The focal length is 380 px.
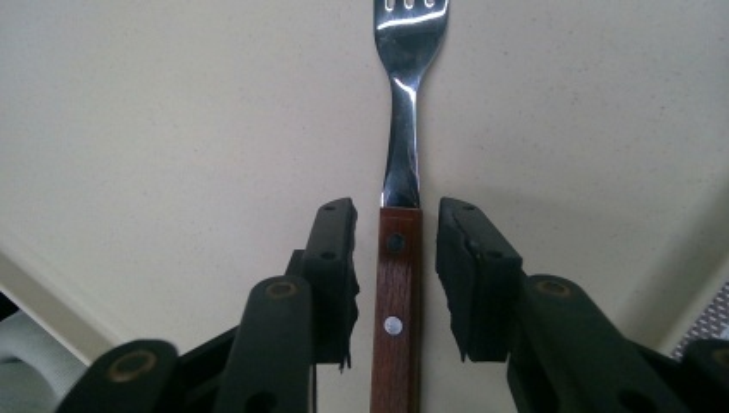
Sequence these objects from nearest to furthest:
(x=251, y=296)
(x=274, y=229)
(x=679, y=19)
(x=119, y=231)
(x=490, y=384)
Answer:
(x=251, y=296) → (x=679, y=19) → (x=490, y=384) → (x=274, y=229) → (x=119, y=231)

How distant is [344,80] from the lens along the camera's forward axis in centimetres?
13.4

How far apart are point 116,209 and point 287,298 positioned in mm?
148

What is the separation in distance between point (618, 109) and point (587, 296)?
0.230 feet

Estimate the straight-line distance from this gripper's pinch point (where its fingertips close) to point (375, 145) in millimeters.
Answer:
34

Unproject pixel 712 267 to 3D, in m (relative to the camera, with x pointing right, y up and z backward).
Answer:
(0.089, -0.016, -0.095)

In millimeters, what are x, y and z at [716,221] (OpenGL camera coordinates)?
(92, -4, -97)

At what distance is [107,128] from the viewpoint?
17.1 cm

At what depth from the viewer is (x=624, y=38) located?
0.11 metres

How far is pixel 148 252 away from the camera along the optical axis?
0.17 m

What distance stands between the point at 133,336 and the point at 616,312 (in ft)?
0.65

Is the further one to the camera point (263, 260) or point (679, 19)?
point (263, 260)

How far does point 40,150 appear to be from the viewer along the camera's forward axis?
18.6 cm

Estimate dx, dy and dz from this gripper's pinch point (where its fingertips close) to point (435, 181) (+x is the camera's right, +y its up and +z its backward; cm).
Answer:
(1.5, 1.5, -1.4)

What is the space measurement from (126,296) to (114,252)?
2.2 cm

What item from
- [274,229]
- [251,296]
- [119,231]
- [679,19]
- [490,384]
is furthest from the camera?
[119,231]

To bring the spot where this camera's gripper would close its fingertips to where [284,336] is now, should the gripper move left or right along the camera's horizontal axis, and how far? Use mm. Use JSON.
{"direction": "left", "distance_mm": 21}

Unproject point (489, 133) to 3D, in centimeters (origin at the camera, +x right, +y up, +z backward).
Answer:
(4.0, 2.3, -12.0)

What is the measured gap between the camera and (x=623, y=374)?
0.159 ft

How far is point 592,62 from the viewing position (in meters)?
0.11

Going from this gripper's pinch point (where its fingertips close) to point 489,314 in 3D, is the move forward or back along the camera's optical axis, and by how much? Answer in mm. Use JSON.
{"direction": "back", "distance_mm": 40}

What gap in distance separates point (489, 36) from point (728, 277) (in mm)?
93

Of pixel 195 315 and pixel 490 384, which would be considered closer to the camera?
pixel 490 384

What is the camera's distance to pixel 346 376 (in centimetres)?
14.3

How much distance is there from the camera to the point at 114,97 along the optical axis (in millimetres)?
169

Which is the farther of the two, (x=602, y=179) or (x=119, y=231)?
(x=119, y=231)
